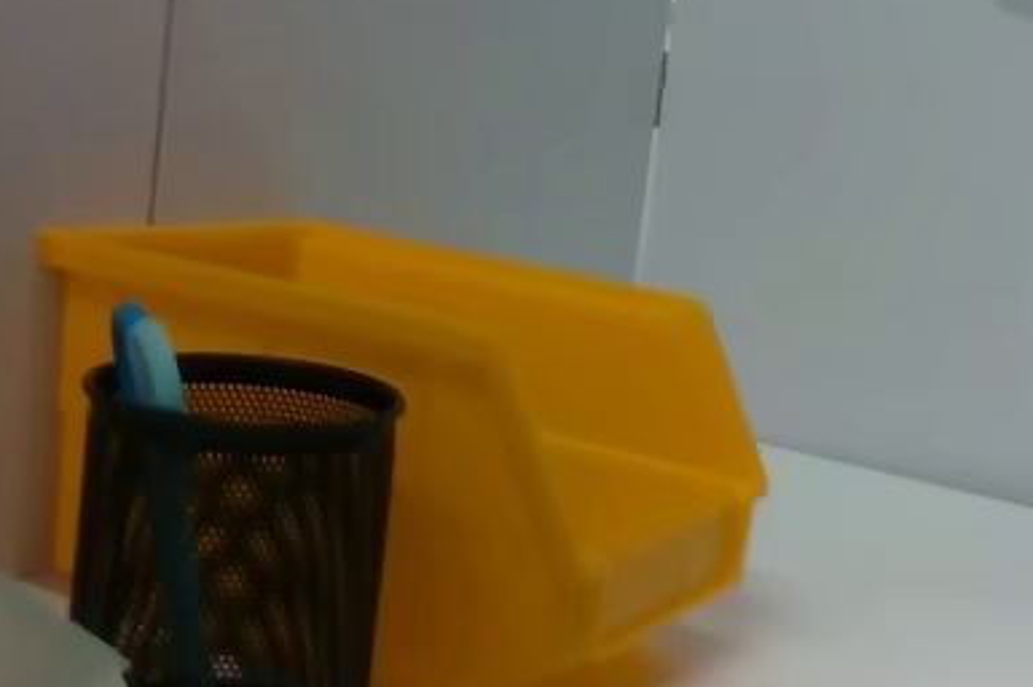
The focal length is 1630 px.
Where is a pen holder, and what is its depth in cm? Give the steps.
Pixel: (237, 626)
Endpoints: (74, 559), (380, 594)
Apparent size = √((380 − 74)² + (594 − 559)²) = 308 px
True size ≈ 7.9 cm
Depth = focal length × true size ÷ apparent size = 1630 × 7.9 ÷ 308 = 41.8 cm
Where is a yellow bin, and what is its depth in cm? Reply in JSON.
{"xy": [535, 465], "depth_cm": 46.5}
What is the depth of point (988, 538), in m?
0.793
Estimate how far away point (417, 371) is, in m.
0.481
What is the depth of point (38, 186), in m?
0.544
